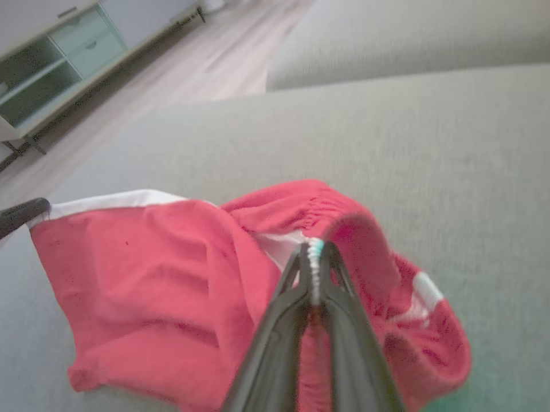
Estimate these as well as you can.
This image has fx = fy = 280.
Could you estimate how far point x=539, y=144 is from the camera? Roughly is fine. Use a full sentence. Looking through the camera, point x=539, y=144 is about 19 cm away.
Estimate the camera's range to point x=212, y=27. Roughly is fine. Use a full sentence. Along the camera's viewing axis, point x=212, y=27 is 270 cm out.
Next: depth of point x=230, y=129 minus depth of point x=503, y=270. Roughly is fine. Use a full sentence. Behind point x=503, y=270, at a greater camera distance, sits point x=230, y=129, by 25 cm.
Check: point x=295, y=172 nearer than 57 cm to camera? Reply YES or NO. YES
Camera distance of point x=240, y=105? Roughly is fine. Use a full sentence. Measured from the camera, point x=240, y=105 is 45 cm away.
